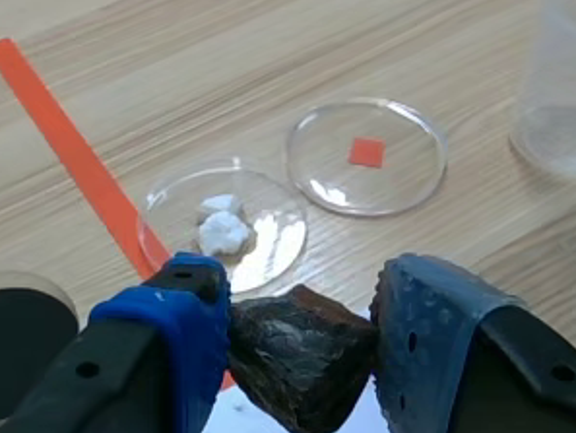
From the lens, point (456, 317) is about 0.119 m away.
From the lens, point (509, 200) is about 0.436 m away.
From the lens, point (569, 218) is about 0.427 m away.
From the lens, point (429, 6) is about 0.555 m away.
